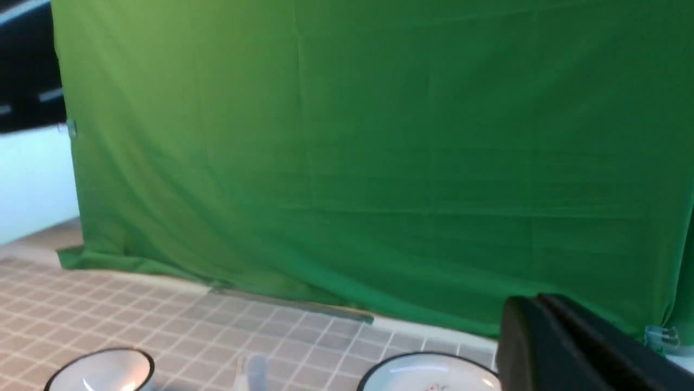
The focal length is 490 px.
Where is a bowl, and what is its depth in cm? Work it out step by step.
Pixel: (114, 370)
Endpoints: (59, 369), (154, 369)
Size in the image = 154 - 59 = 95 px
Actual size: about 10.9 cm
Distance = focal length * actual size / size in the image = 490 * 10.9 / 95 = 56.2 cm
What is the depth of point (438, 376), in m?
0.629
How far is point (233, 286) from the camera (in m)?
0.866
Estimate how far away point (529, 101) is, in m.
0.656
